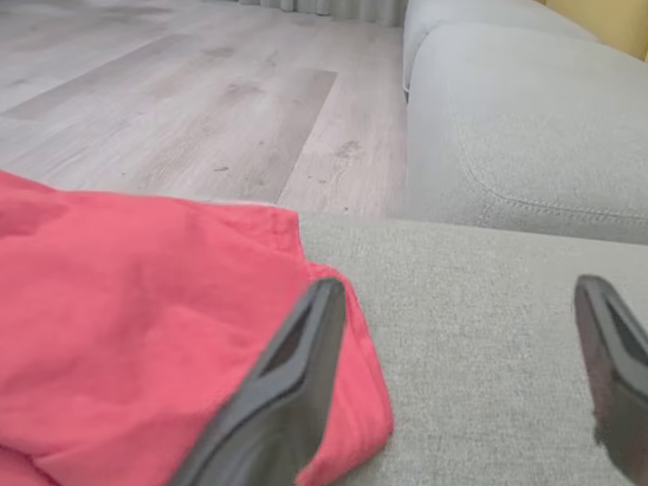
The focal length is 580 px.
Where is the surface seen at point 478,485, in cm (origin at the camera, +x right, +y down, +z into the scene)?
(5.2, 8.3, 18.9)

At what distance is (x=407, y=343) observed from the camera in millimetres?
255

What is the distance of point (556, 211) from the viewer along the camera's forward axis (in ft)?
1.715

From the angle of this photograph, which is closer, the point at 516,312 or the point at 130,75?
the point at 516,312

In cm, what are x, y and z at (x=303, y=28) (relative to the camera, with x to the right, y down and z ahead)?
(-9.1, -106.2, 297.8)

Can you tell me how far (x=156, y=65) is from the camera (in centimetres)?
209.5

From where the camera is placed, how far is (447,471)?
0.636 feet

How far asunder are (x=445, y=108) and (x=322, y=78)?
139.1 cm

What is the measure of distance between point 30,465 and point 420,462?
115 mm

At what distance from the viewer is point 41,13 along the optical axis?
2.632 metres

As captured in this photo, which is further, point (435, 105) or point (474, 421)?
point (435, 105)

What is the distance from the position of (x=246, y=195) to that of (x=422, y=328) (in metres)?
1.024

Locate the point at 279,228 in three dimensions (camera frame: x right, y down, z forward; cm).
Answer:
(-2.2, -0.7, 31.6)

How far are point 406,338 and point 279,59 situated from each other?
2223 millimetres

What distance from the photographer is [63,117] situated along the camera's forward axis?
158.8 centimetres

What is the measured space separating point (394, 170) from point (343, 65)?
1.081m

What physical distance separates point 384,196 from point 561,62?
47.3cm

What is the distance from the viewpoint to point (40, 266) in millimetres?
233

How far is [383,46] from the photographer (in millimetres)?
2749

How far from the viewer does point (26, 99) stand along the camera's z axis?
1.688 m

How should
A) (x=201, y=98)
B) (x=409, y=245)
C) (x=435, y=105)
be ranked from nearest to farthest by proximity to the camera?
1. (x=409, y=245)
2. (x=435, y=105)
3. (x=201, y=98)

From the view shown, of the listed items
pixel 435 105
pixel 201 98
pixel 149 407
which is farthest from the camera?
pixel 201 98

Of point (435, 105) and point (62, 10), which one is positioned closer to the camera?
point (435, 105)
